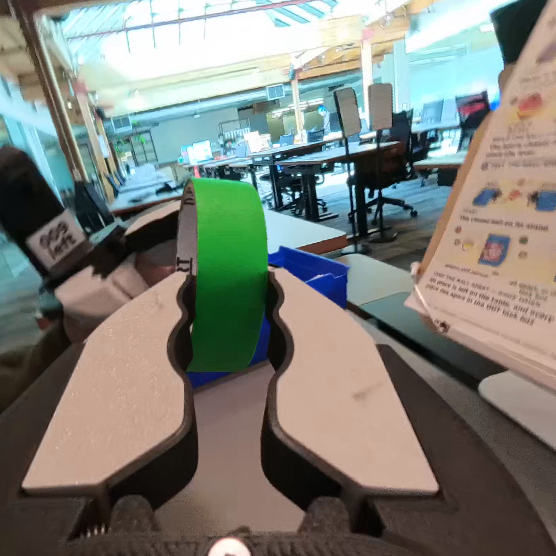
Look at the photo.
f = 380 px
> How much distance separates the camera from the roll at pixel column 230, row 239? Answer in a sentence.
The roll at pixel column 230, row 239 has a depth from the camera of 0.130 metres.
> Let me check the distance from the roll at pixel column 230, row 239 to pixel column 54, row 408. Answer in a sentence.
The segment joining the roll at pixel column 230, row 239 and pixel column 54, row 408 has a length of 0.077 metres.
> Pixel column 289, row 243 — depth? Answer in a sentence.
Seen from the camera, pixel column 289, row 243 lies at a depth of 0.984 metres.
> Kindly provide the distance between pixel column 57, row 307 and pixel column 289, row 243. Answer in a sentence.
Measured point to point, pixel column 57, row 307 and pixel column 289, row 243 are 0.809 metres apart.
